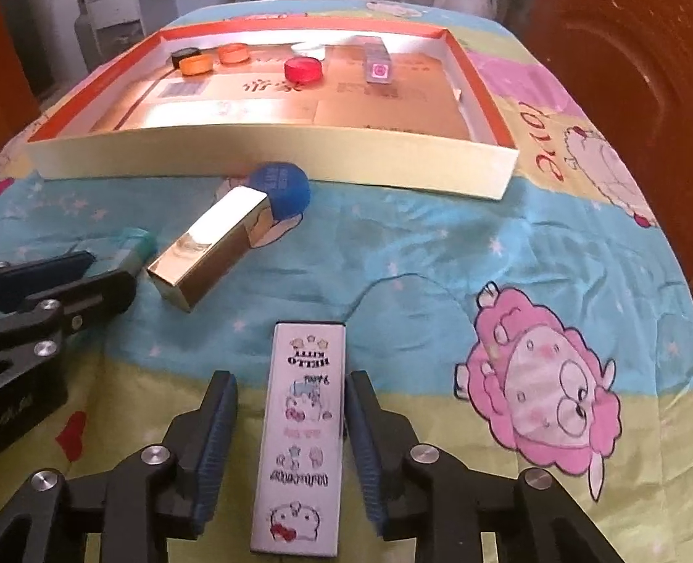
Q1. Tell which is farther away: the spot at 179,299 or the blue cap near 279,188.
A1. The blue cap near 279,188.

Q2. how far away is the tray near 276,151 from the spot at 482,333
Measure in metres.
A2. 0.128m.

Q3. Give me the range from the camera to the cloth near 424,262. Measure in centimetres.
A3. 16.3cm.

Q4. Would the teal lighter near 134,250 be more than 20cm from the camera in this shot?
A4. No.

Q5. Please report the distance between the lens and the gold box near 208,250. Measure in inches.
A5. 5.6in.

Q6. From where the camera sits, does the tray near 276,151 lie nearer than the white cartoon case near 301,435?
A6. No.

